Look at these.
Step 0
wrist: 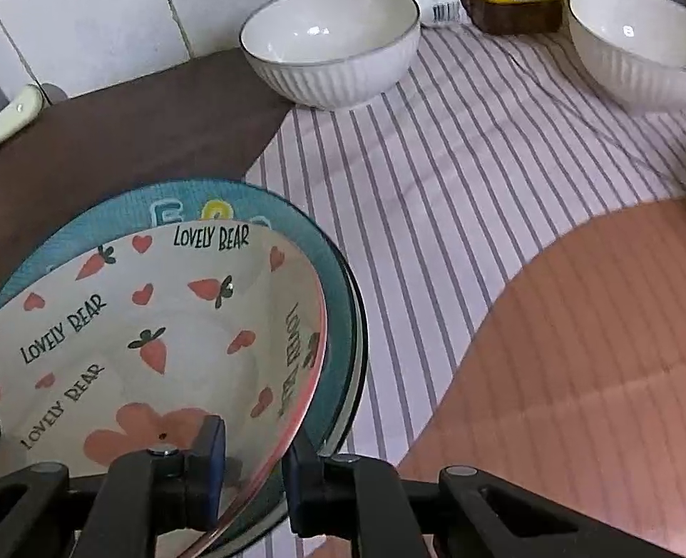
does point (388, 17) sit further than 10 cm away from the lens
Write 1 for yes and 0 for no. 1
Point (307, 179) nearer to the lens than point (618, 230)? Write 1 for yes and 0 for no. 0
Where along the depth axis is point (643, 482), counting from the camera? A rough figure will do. 18 cm
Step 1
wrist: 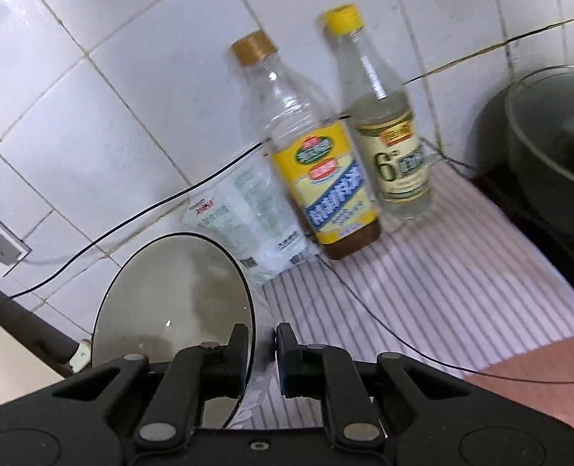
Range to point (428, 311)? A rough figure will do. 28 cm
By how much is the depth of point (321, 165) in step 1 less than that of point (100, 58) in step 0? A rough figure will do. 11 cm
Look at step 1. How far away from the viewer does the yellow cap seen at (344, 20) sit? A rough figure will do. 26 cm
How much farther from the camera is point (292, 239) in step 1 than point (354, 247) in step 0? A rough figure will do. 12 cm
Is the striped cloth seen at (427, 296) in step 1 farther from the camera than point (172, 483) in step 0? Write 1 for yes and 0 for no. 1
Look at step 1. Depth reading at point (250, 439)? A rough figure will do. 5 cm
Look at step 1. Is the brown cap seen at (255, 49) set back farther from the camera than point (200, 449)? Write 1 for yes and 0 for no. 1
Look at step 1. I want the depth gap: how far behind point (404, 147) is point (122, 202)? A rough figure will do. 6 cm
